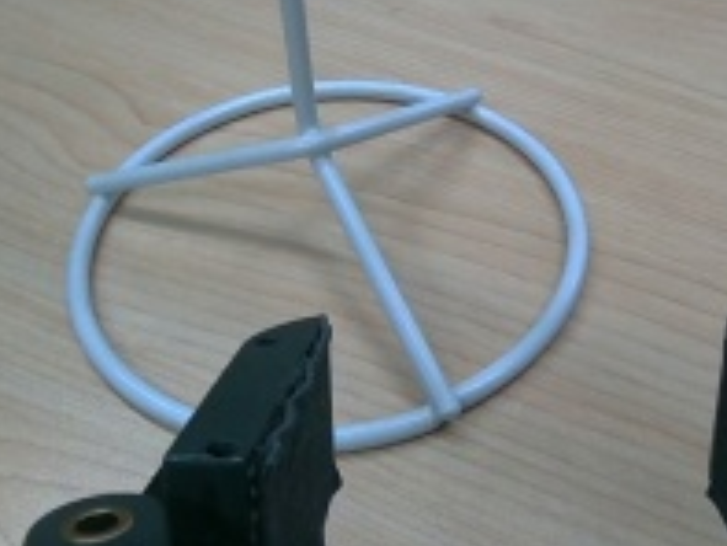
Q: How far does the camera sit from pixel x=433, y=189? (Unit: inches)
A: 9.1 in
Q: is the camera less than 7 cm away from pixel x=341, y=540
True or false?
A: False
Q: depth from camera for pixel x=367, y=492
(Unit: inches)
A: 6.6 in
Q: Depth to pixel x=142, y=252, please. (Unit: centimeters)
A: 22.4 cm
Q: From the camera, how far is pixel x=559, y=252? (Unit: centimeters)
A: 21.1 cm
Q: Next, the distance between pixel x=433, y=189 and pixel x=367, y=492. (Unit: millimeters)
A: 97 mm
